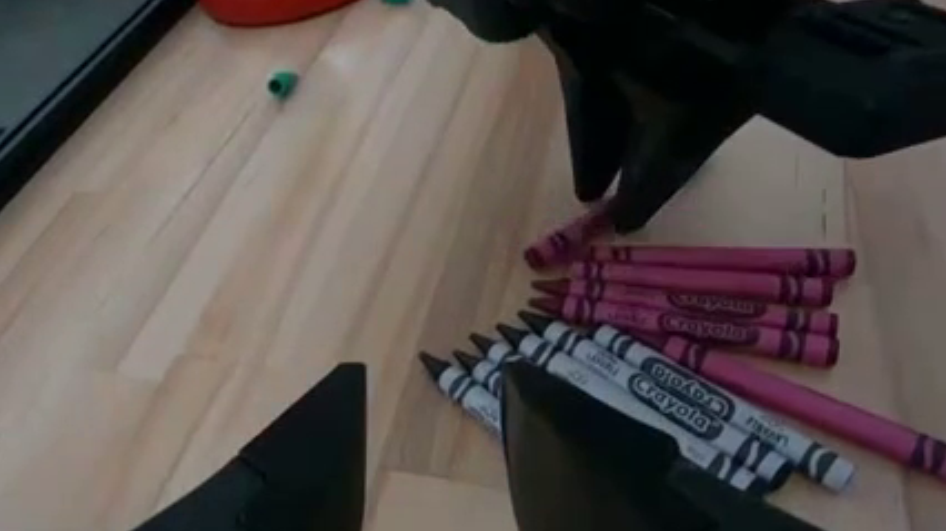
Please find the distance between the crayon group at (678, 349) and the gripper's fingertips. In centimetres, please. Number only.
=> 13.5
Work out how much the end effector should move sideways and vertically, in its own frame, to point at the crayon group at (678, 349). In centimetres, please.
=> right: 8.0, down: 4.0
